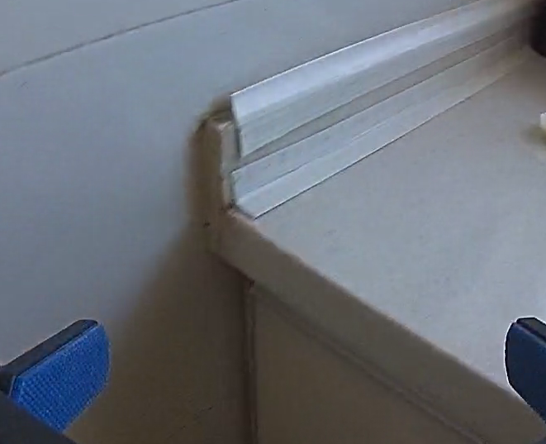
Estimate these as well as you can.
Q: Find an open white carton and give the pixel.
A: Not in frame.
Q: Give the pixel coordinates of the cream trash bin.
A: Not in the image.
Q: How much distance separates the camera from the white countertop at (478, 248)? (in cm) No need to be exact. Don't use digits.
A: Thirty-four centimetres.
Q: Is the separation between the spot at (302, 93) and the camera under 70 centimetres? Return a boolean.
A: True
